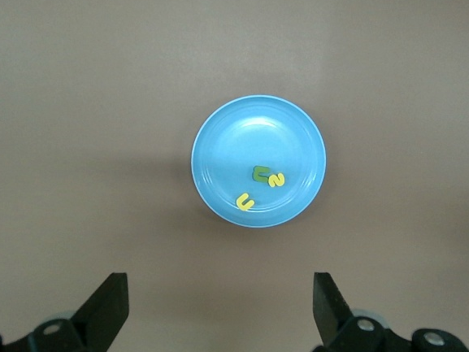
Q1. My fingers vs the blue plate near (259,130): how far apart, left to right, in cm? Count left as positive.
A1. -3.7

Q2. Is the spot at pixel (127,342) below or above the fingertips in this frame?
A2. below

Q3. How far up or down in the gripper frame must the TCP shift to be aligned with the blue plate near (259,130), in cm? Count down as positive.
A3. -8.0

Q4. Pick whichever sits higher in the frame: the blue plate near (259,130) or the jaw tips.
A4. the blue plate near (259,130)

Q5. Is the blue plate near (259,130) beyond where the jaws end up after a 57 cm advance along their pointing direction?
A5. no

